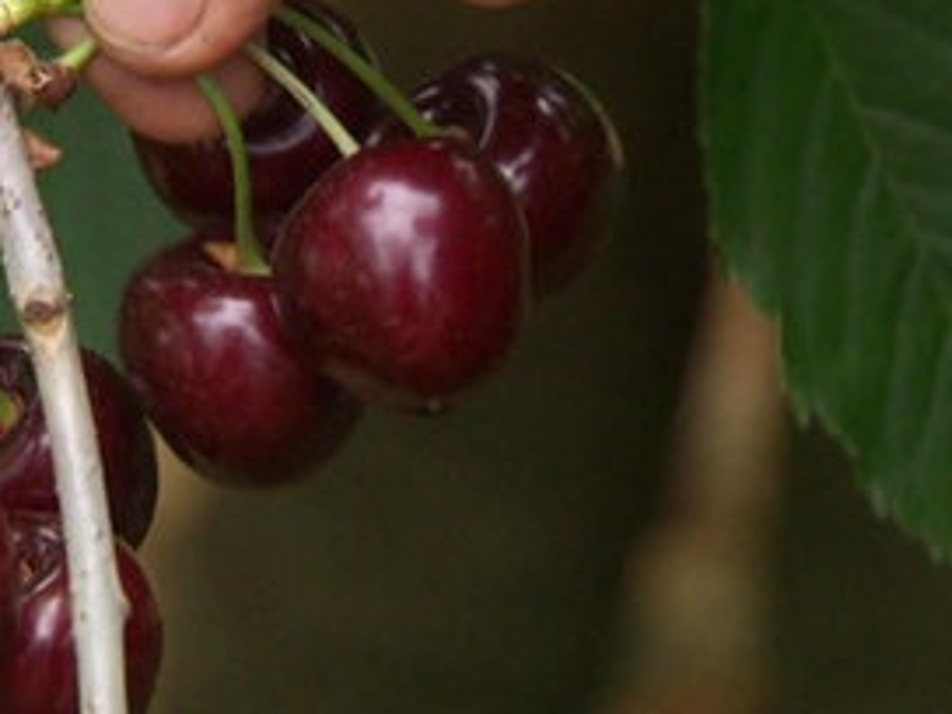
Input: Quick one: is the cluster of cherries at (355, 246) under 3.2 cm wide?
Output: no
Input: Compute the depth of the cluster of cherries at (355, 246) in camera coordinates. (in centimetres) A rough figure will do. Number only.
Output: 43
